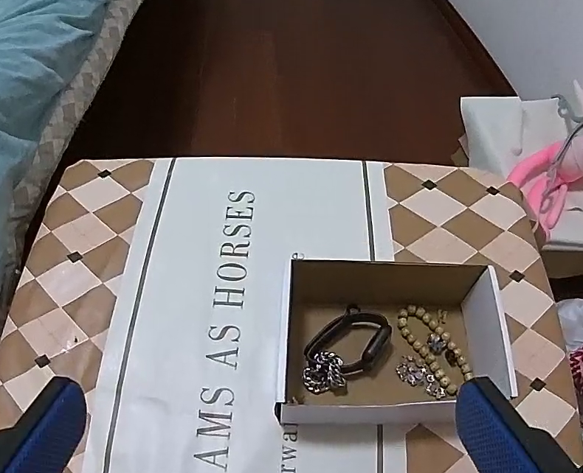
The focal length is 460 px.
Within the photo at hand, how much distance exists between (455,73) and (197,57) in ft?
2.958

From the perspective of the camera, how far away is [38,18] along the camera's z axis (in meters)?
0.556

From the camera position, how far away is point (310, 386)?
1.208 feet

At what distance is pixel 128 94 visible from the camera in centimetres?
132.3

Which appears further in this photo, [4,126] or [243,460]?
[4,126]

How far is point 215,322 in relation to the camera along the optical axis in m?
0.406

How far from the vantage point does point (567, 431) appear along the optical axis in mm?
340

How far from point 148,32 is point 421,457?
5.609ft

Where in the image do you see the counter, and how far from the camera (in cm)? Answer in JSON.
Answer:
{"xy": [118, 301], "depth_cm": 41.4}

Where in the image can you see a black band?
[350, 334]

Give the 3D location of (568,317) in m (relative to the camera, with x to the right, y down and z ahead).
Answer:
(0.568, 0.160, 0.791)

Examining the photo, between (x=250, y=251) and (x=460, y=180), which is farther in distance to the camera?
(x=460, y=180)

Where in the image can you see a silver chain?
(325,373)

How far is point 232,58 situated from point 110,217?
3.731 ft

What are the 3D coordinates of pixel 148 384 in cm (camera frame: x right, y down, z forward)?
(-12.4, 13.0, 36.7)

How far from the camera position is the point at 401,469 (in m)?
0.330

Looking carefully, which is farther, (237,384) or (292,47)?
(292,47)

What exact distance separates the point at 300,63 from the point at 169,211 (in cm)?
111.1

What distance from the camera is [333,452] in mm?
338

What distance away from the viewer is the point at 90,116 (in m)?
1.255
